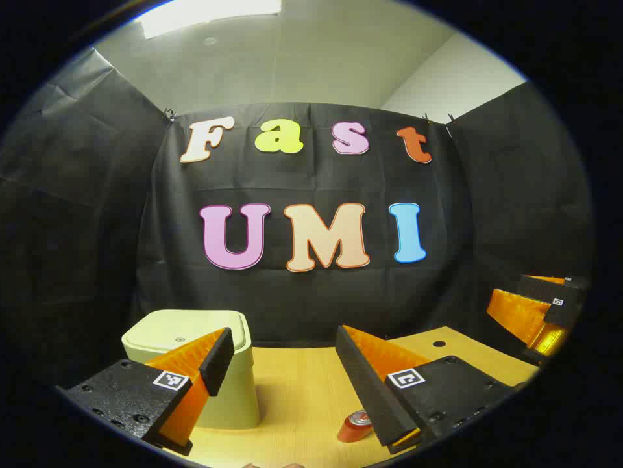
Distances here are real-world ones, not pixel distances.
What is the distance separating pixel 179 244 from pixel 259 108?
2.840ft

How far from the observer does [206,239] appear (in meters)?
0.74

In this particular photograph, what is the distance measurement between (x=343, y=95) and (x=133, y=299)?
2648 mm

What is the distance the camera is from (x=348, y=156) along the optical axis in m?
0.84

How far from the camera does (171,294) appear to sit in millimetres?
697

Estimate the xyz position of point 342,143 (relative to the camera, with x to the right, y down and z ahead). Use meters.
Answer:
(0.152, -0.464, 0.851)

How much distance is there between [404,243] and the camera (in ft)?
2.57

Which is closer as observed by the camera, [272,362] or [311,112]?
[272,362]

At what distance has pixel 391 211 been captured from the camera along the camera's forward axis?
81.3 centimetres

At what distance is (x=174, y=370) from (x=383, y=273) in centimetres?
79.8

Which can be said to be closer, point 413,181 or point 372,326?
point 372,326

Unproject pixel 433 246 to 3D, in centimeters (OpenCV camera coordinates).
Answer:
(52.6, 5.9, 77.0)

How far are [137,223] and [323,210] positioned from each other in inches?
32.47

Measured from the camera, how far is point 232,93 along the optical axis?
1498 millimetres

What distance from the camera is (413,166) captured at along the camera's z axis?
0.86 meters

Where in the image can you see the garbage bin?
[233, 400]

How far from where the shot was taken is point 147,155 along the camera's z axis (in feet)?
2.19

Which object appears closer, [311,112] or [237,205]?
[237,205]
